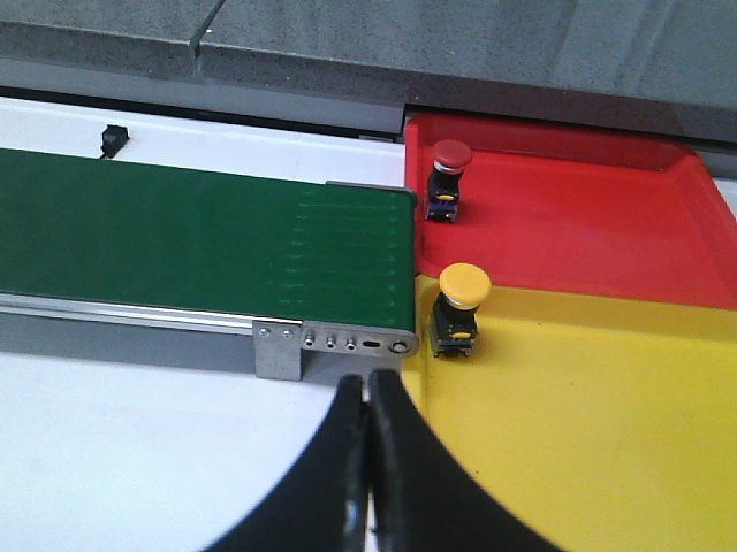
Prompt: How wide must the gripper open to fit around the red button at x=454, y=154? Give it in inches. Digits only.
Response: 1.3

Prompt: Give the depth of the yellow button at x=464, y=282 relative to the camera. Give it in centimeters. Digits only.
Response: 41.0

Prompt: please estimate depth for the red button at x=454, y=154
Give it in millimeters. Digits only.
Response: 518

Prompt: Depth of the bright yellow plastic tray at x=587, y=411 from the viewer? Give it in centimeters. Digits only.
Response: 42.9

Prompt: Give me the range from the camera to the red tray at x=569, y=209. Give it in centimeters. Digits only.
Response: 59.2

